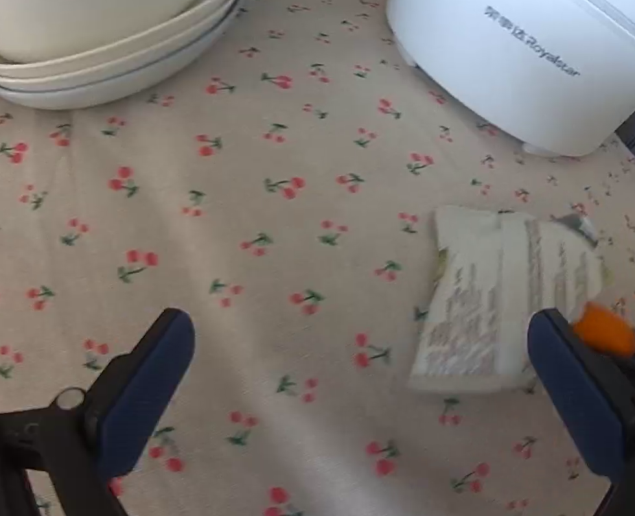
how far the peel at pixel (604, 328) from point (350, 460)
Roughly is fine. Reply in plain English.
It's about 12 cm.
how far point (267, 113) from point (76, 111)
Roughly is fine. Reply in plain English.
It's about 10 cm.
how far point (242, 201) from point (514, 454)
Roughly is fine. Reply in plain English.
It's about 16 cm.
